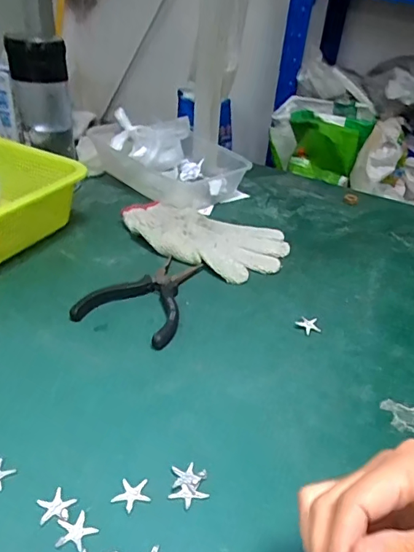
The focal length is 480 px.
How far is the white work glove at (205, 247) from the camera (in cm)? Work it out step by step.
Edge pixels: (121, 213), (289, 254)
Real size ≈ 21.4 cm
Size in the image = sqrt((289 - 121)^2 + (254 - 213)^2) = 173 px
Distance = focal length * real size / size in the image = 480 * 21.4 / 173 = 59.4 cm
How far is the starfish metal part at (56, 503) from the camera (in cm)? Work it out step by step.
Edge pixels: (41, 507), (76, 499)
Real size ≈ 2.3 cm
Size in the image = sqrt((76 - 41)^2 + (507 - 499)^2) = 36 px
Distance = focal length * real size / size in the image = 480 * 2.3 / 36 = 30.7 cm
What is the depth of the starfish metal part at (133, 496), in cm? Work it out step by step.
Edge pixels: (110, 500), (150, 500)
Real size ≈ 2.6 cm
Size in the image = 150 - 110 = 40 px
Distance = focal length * real size / size in the image = 480 * 2.6 / 40 = 31.2 cm
